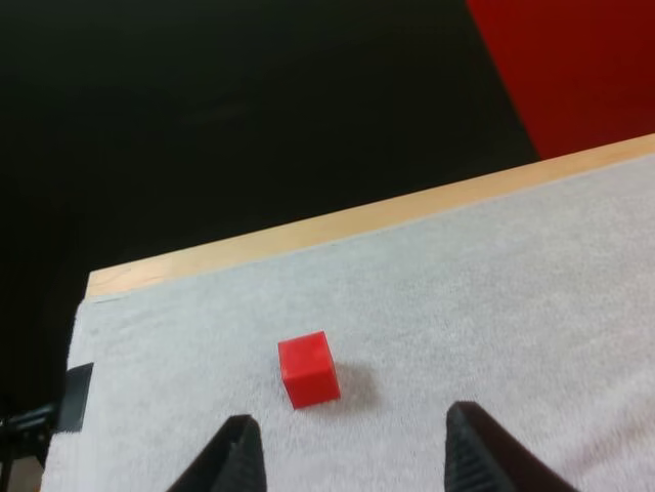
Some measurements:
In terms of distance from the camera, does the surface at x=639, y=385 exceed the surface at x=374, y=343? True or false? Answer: false
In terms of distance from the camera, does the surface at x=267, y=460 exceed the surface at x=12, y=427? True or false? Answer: false
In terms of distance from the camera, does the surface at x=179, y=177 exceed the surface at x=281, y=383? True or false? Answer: true
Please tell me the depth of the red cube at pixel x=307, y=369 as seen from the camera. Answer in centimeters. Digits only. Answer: 46.0
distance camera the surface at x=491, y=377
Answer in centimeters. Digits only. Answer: 47.5
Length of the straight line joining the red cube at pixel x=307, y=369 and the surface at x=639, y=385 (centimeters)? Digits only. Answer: 23.9
